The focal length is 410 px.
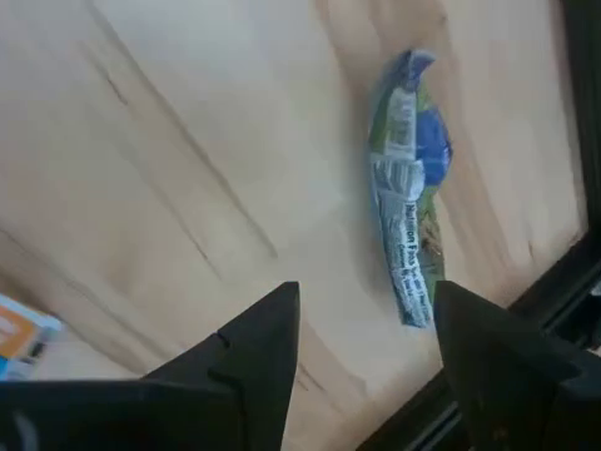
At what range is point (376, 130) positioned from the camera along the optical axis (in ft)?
0.512

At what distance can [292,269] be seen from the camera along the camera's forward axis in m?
0.176

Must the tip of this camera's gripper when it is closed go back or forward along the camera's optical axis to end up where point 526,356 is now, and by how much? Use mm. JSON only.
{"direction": "back", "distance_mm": 45}

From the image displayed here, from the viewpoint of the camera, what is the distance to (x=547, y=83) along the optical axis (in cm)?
20.1

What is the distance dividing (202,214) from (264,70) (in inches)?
2.21

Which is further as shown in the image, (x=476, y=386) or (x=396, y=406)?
(x=396, y=406)

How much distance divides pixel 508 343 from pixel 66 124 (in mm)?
131

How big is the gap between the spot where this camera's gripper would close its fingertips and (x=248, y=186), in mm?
69

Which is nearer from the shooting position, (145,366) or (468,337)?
(468,337)

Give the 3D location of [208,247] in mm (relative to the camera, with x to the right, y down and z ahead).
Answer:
(-35, 8, 158)

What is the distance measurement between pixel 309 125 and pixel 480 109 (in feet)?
0.294

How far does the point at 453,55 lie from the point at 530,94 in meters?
0.056

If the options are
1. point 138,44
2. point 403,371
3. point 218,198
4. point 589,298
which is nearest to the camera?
point 138,44

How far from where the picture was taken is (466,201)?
206 millimetres

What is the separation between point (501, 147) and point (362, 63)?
94mm

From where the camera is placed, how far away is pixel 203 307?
0.542 ft

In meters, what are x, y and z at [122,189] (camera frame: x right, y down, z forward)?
(-0.059, -0.012, 0.138)

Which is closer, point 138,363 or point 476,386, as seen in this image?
point 476,386

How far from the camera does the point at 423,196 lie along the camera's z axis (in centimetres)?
16.1

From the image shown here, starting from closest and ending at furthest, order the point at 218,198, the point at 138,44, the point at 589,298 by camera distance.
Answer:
1. the point at 138,44
2. the point at 218,198
3. the point at 589,298

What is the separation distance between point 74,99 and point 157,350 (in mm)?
95

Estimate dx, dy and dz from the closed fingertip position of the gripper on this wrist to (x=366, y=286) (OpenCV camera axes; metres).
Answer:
(0.014, 0.010, 0.089)

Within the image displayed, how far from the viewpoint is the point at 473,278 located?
0.754ft

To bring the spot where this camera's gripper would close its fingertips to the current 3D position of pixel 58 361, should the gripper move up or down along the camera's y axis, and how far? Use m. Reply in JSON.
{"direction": "down", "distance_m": 0.029}

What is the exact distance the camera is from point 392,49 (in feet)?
0.526

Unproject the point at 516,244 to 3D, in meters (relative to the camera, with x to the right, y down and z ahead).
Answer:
(0.129, 0.012, 0.235)

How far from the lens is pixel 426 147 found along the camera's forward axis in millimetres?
150
